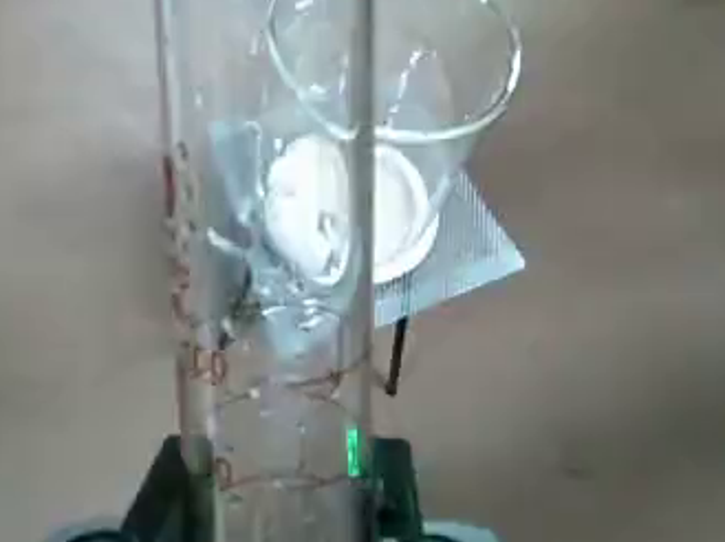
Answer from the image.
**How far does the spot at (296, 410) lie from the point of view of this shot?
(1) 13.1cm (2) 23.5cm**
(1) 13.1cm

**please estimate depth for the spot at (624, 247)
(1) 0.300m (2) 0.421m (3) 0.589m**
(3) 0.589m

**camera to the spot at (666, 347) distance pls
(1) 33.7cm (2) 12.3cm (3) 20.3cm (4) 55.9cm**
(4) 55.9cm

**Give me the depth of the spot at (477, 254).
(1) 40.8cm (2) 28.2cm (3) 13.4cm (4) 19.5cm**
(1) 40.8cm

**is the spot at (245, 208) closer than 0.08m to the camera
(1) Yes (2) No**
(2) No

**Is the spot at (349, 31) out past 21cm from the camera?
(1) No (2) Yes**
(1) No

